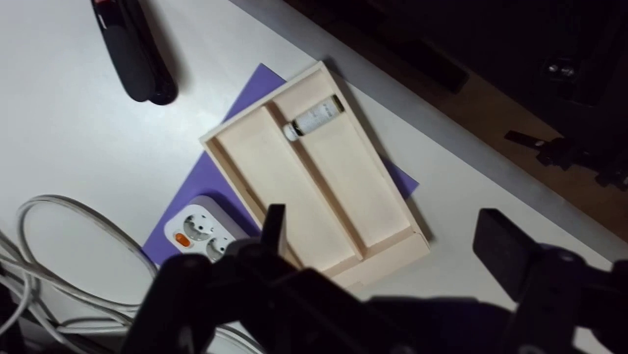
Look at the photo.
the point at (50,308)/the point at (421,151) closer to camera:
the point at (421,151)
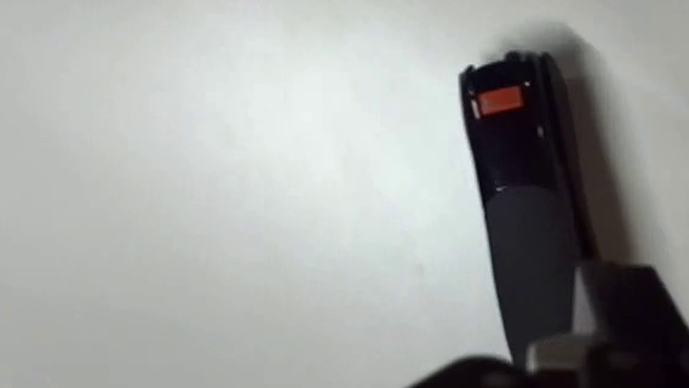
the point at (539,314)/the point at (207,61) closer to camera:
the point at (539,314)
